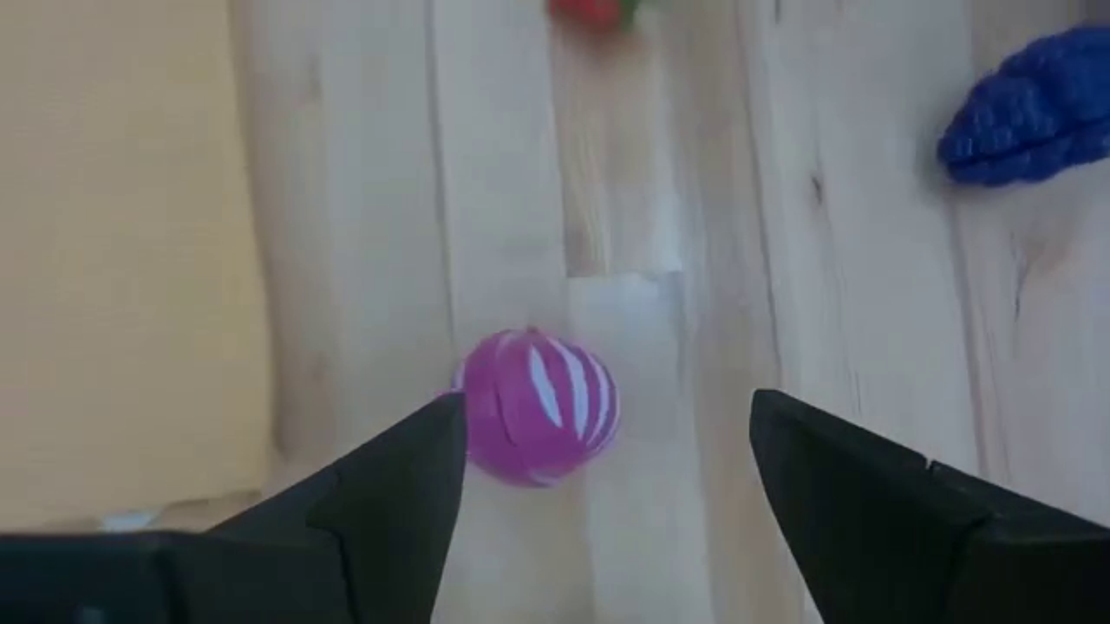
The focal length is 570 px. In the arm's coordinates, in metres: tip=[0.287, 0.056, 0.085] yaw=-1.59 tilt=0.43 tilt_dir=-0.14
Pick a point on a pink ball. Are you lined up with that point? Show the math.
Pink ball: pixel (538, 387)
Going straight down, the gripper lands at: (584, 392)
Error right in the picture ≈ -0.013 m
Error up in the picture ≈ 0.002 m
Picture right, in the arm's axes = (cos(yaw), sin(yaw)) = (cos(-1.59), sin(-1.59)) = (-0.019, -1.000)
Picture up, in the arm's axes = (-sin(yaw), cos(yaw)) = (1.000, -0.019)
Move = error right × picture right + error up × picture up = -0.013 × (-0.019, -1.000) + 0.002 × (1.000, -0.019) = (0.002, 0.013) m
Goal = tip + move = (0.287, 0.056) + (0.002, 0.013) = (0.289, 0.069) m
Distance to move = √(0.002² + 0.013²) = 0.013 m
Lined up (within 0.02 m)? 0.013 < 0.02, so yes
